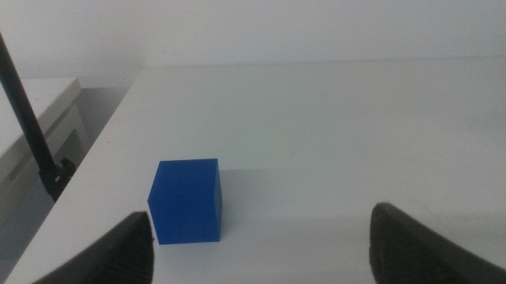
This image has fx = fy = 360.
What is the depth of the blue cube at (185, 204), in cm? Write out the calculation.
Actual span ≈ 6.8 cm
Endpoints: (183, 160), (187, 243)
Span in the image = √((187 − 183)² + (243 − 160)²) = 83 px
Distance = focal length × actual span / span in the image = 360 × 6.8 / 83 = 29.5 cm
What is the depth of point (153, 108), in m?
0.499
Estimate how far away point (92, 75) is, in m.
0.621
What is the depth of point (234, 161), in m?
0.389
